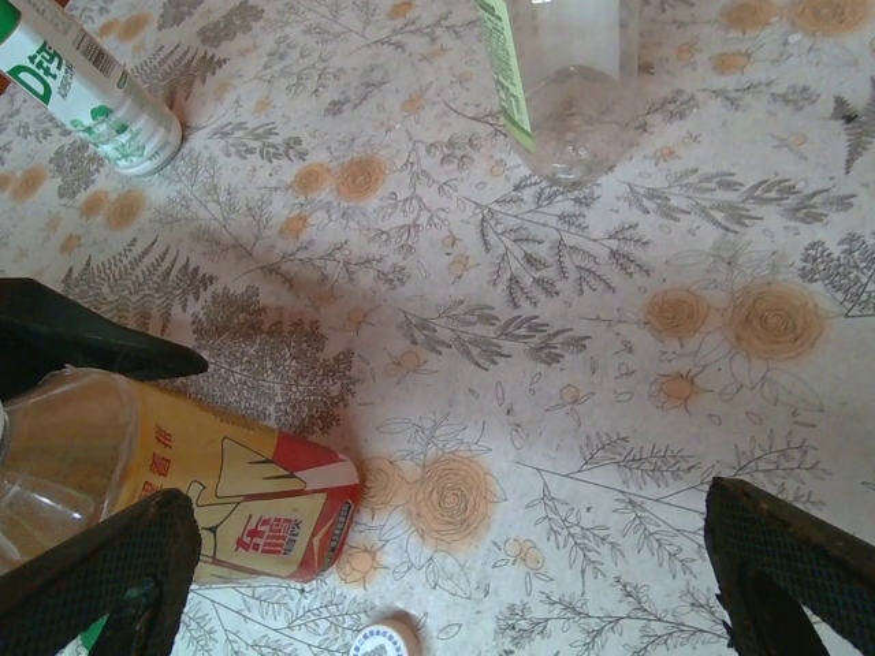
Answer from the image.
If the robot grabbed at the view's centre and missed the printed code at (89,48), on which side of the printed code did that attempt land, left or right?
Answer: right
Starting from the middle of the photo, should the arm slide left or right to touch the white bottle at (49,55)?
Answer: left
Suppose the picture is rotated 360 degrees. Which side of the gripper would the printed code then be on, left or right?
Answer: left
